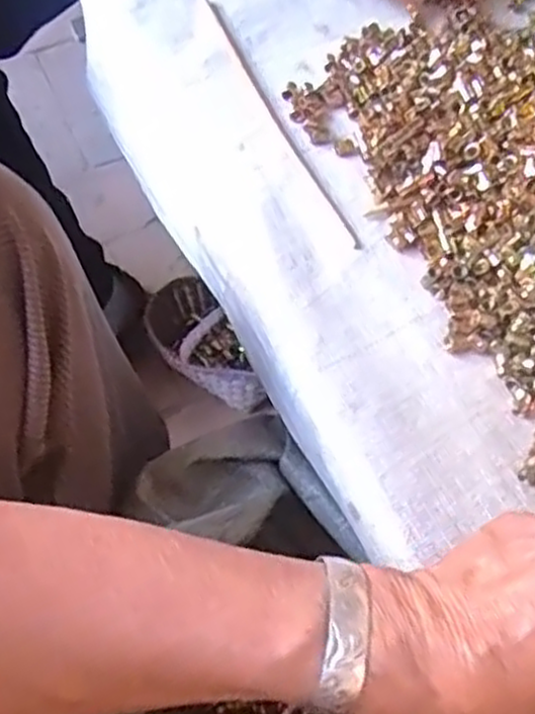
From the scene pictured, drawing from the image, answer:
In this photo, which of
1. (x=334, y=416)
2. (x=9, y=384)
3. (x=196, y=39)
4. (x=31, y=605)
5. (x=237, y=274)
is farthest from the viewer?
(x=196, y=39)

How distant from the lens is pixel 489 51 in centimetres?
47.0

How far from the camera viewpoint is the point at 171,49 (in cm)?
49.3

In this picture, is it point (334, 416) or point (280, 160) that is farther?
point (280, 160)

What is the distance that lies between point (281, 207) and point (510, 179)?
0.131 metres

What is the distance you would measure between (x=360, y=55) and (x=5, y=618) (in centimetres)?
39.9

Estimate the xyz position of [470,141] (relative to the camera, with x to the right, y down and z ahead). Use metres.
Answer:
(0.119, -0.127, 0.439)

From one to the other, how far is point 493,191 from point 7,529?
0.311 metres

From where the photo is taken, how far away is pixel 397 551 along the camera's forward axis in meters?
0.354

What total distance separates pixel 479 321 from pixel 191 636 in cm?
22.9

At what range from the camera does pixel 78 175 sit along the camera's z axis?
3.281 feet

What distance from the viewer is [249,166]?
1.464 ft

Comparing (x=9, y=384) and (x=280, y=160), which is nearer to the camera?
(x=9, y=384)

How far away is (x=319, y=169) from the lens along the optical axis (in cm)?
45.1

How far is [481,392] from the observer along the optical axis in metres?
0.392

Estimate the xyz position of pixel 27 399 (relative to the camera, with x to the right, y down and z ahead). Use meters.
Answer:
(-0.106, 0.019, 0.345)

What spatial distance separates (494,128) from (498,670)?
30.0 cm

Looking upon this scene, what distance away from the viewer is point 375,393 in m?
0.387

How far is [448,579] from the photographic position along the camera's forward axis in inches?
11.64

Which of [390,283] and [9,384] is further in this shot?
[390,283]

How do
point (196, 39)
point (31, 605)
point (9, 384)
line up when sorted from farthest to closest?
point (196, 39)
point (9, 384)
point (31, 605)

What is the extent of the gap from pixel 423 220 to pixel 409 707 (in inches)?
10.23

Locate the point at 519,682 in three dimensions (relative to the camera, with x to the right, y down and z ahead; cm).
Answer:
(8.7, 11.2, 26.9)
